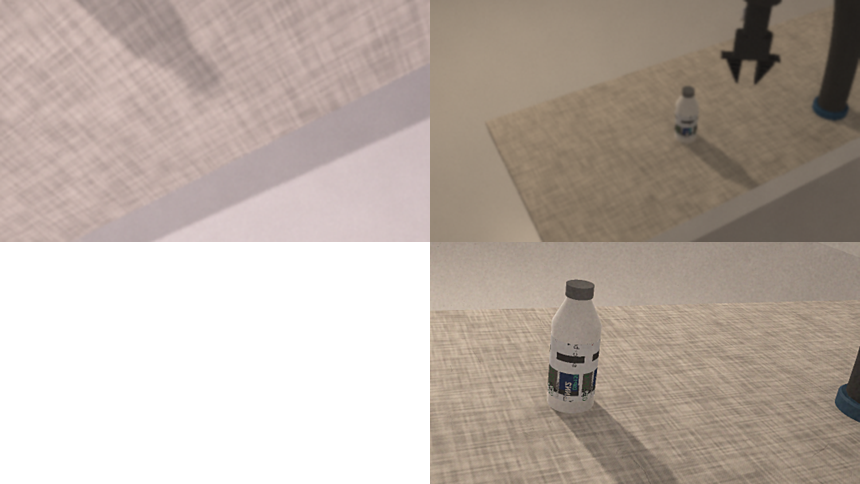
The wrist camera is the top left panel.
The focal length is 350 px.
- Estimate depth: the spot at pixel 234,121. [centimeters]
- Roughly 39.7 cm.
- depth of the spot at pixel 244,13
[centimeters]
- It's 33.5 cm away.
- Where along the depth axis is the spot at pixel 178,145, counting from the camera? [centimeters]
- 40.2 cm or so.
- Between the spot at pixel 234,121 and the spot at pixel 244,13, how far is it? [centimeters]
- About 11.6 cm, straight-line.
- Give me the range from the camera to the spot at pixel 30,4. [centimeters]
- The spot at pixel 30,4 sits about 29.3 cm away.
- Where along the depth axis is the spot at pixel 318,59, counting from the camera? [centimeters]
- It's roughly 37.3 cm from the lens.
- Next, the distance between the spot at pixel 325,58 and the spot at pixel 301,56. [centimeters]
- It's about 2.3 cm.
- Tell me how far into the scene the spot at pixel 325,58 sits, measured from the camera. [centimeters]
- It's about 37.3 cm away.
